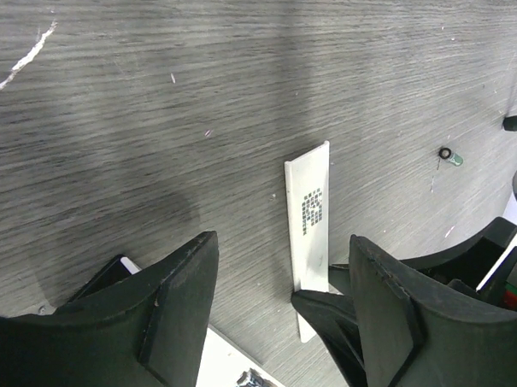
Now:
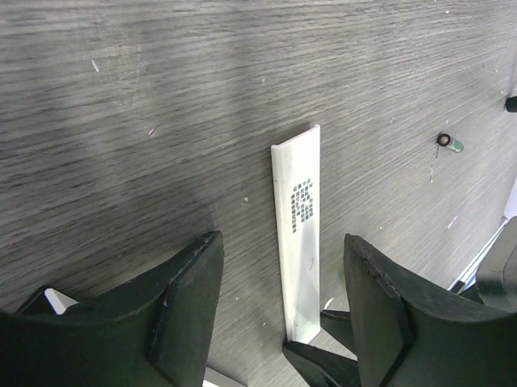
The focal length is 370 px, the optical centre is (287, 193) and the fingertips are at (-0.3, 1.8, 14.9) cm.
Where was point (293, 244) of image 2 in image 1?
[302, 244]
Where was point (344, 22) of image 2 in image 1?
[365, 47]
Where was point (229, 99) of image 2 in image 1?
[268, 109]
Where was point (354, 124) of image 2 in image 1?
[367, 135]
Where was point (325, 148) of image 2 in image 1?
[341, 155]
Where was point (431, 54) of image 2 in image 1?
[437, 75]
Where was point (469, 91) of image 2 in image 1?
[470, 110]
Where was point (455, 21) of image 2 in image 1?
[460, 47]
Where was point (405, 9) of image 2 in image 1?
[416, 36]
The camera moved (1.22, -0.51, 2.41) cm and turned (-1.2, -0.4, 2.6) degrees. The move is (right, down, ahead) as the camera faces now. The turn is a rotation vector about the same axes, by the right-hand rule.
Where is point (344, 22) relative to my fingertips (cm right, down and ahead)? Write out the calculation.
Same point in image 1: (365, 47)
Lens distortion: small
Without the rotation = (365, 47) rotated by (1.2, 0.4, -2.6) degrees = (361, 34)
Shift in x = 361 - 344 = 17 px
Pixels from centre = 361 - 287 = 74 px
Depth = (focal length * move right - pixels from centre * move ahead) / shift = (370 * 1.22 - 74 * 2.41) / 17 = (451.4 - 178.34) / 17 = 273.06 / 17 = 16.1 cm
Right of the camera = (x - centre x) * depth / focal length = (344 - 287) * 16.1 / 370 = 2.5 cm
Down from the camera = (y - centre y) * depth / focal length = (22 - 193) * 16.1 / 370 = -7.4 cm
Offset = (right, down, depth) - fingertips = (2.5, -7.4, 16.1) - (-0.3, 1.8, 14.9) = (2.8, -9.2, 1.2) cm
If I closed now, would that point be between the fingertips? no
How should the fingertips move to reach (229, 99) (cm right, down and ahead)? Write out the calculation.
Same point in image 1: (268, 109)
Lens distortion: small
Without the rotation = (268, 109) rotated by (1.2, 0.4, -2.6) degrees = (267, 102)
Shift in x = 267 - 229 = 38 px
Pixels from centre = 267 - 287 = -20 px
Depth = (focal length * move right - pixels from centre * move ahead) / shift = (370 * 1.22 - (-20) * 2.41) / 38 = (451.4 - (-48.2)) / 38 = 499.6 / 38 = 13.1 cm
Right of the camera = (x - centre x) * depth / focal length = (229 - 287) * 13.1 / 370 = -2.1 cm
Down from the camera = (y - centre y) * depth / focal length = (99 - 193) * 13.1 / 370 = -3.3 cm
Offset = (right, down, depth) - fingertips = (-2.1, -3.3, 13.1) - (-0.3, 1.8, 14.9) = (-1.8, -5.1, -1.8) cm
If I closed now, would that point be between the fingertips? no
